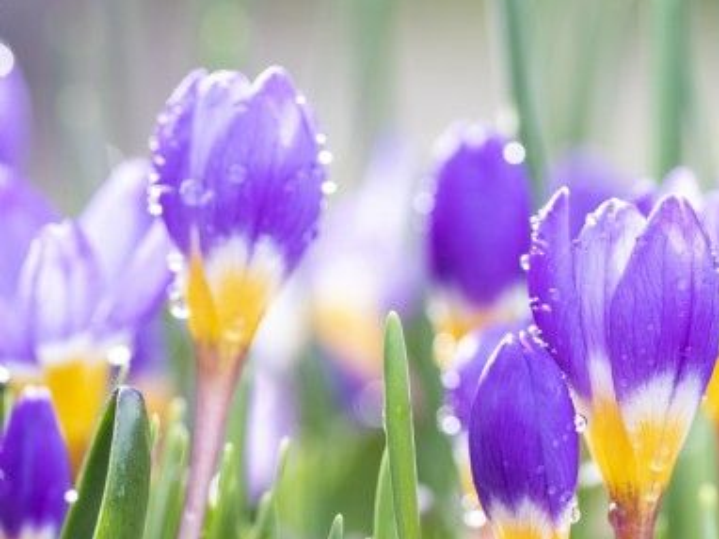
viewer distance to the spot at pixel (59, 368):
34.4 cm.
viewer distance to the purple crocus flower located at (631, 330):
30.9 cm.
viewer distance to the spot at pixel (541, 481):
31.0 cm.
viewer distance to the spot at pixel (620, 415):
31.5 cm.
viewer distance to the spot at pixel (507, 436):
30.9 cm.
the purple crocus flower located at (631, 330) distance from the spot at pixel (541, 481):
1.8 cm.
